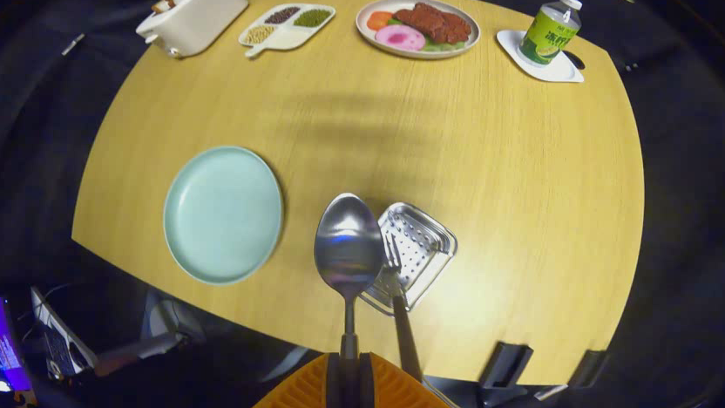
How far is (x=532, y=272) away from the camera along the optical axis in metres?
0.31

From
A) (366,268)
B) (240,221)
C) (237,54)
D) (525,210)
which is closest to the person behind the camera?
(366,268)

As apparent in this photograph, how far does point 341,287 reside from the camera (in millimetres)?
148

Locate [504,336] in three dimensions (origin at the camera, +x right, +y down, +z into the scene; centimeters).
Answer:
(18.8, 18.9, 29.9)

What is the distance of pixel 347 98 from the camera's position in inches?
15.26

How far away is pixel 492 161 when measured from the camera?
13.34 inches

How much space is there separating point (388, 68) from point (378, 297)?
372 millimetres

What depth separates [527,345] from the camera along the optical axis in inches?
11.36

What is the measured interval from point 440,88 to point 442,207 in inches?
7.73

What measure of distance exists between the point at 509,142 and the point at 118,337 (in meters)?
2.07

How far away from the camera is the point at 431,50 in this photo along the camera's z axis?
0.37 meters

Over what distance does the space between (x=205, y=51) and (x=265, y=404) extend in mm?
692

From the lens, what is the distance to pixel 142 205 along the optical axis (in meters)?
0.42

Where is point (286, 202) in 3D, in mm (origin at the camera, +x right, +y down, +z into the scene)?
(-102, -4, 376)

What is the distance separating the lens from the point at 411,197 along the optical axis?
34.9 centimetres

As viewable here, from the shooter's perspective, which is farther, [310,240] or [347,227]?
[310,240]

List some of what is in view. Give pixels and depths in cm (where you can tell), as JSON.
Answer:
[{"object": "plate", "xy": [222, 214], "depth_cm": 38.0}, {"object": "spoon", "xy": [348, 248]}, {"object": "fork", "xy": [398, 304]}, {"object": "cutlery holder", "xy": [417, 248], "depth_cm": 33.2}]
